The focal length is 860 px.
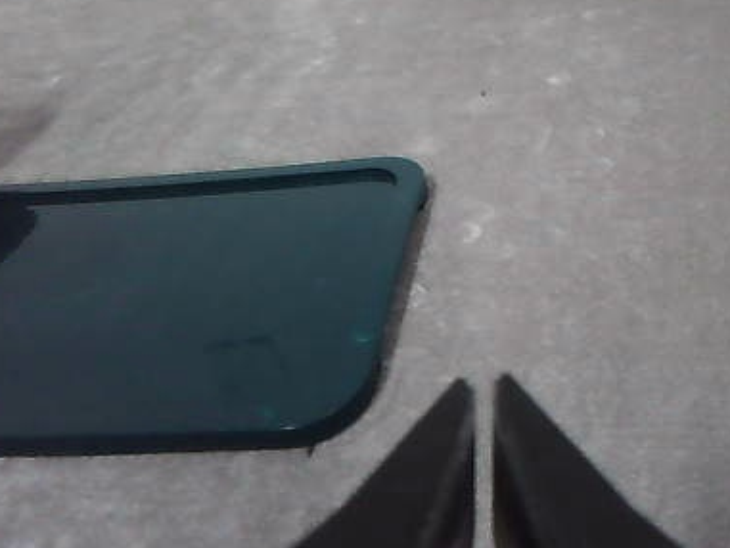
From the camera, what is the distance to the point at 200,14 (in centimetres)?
63.6

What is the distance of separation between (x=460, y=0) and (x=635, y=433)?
383mm

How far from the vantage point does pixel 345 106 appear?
1.547ft

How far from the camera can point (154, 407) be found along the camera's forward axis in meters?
0.31

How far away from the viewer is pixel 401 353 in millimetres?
308

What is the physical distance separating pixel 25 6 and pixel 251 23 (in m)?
0.23

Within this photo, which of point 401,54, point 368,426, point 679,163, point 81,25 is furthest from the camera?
point 81,25

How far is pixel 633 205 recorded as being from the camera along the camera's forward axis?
34.5cm

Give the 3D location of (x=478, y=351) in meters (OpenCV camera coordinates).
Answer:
(0.039, 0.027, 0.300)

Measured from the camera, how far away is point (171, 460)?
0.29 m

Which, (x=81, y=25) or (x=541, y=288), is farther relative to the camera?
(x=81, y=25)

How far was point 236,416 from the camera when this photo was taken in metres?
0.29

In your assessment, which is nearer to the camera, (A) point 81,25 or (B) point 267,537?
(B) point 267,537

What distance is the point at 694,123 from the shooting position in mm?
384

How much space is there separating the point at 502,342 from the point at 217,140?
23.0cm

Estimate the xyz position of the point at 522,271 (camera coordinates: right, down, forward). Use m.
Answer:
(0.060, -0.001, 0.328)

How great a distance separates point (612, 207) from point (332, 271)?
11.7cm

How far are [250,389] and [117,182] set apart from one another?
179 mm

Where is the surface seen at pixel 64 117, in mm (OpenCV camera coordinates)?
(-176, -93, 534)

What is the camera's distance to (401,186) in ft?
1.25

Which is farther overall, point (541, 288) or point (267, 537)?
point (541, 288)

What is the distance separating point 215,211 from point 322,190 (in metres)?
0.05

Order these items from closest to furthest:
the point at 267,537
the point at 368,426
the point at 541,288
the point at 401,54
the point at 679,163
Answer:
the point at 267,537 < the point at 368,426 < the point at 541,288 < the point at 679,163 < the point at 401,54
